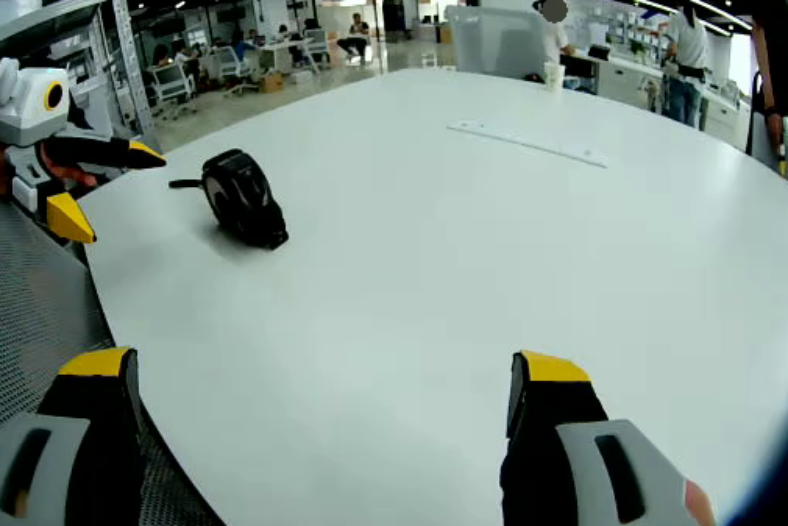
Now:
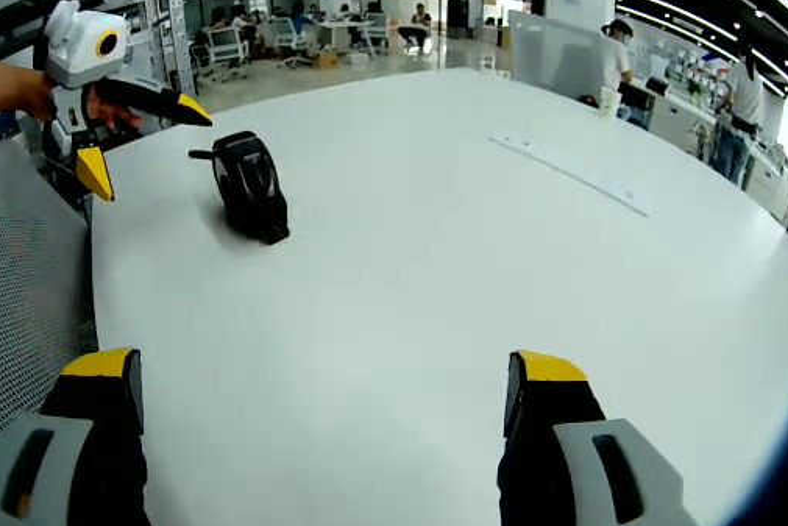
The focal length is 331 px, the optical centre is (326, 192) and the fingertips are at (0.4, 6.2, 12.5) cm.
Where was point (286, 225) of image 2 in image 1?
[284, 229]
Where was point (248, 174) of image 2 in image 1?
[244, 186]
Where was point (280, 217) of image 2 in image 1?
[278, 223]
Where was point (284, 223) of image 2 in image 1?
[283, 228]
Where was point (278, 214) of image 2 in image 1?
[276, 220]
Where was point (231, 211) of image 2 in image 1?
[229, 225]
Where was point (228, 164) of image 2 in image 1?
[223, 181]
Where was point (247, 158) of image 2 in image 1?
[241, 171]
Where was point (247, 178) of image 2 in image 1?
[243, 190]
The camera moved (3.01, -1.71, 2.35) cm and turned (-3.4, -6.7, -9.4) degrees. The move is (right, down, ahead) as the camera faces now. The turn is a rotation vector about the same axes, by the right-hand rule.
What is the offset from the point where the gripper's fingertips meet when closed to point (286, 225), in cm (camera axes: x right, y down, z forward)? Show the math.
Same point in image 1: (284, 229)
Lens distortion: small
Corrected for the turn = (284, 229) rotated by (3.4, 6.7, 9.4) degrees = (319, 205)
Disparity in x = 319 - 286 = 33 px
Pixels from centre = 319 - 326 = -7 px
Depth = (focal length * move right - pixels from centre * move ahead) / disparity = (331 * 3.01 - (-7) * 2.35) / 33 = (996.31 - (-16.45)) / 33 = 1012.76 / 33 = 30.7 cm
Right of the camera = (x - centre x) * depth / focal length = (286 - 326) * 30.7 / 331 = -3.7 cm
Down from the camera = (y - centre y) * depth / focal length = (225 - 192) * 30.7 / 331 = 3.1 cm
Offset = (right, down, depth) - fingertips = (-3.7, 3.1, 30.7) - (0.4, 6.2, 12.5) = (-4.1, -3.1, 18.2) cm
Would closing now pinch that exact spot? no
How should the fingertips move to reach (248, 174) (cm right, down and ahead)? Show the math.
Same point in image 1: (244, 186)
Lens distortion: small
Corrected for the turn = (244, 186) rotated by (3.4, 6.7, 9.4) degrees = (287, 157)
Disparity in x = 287 - 248 = 39 px
Pixels from centre = 287 - 326 = -39 px
Depth = (focal length * move right - pixels from centre * move ahead) / disparity = (331 * 3.01 - (-39) * 2.35) / 39 = (996.31 - (-91.65)) / 39 = 1087.96 / 39 = 27.9 cm
Right of the camera: about -6.7 cm
Down from the camera: about -1.6 cm
Offset = (right, down, depth) - fingertips = (-6.7, -1.6, 27.9) - (0.4, 6.2, 12.5) = (-7.1, -7.8, 15.4) cm
Would closing now pinch that exact spot? no
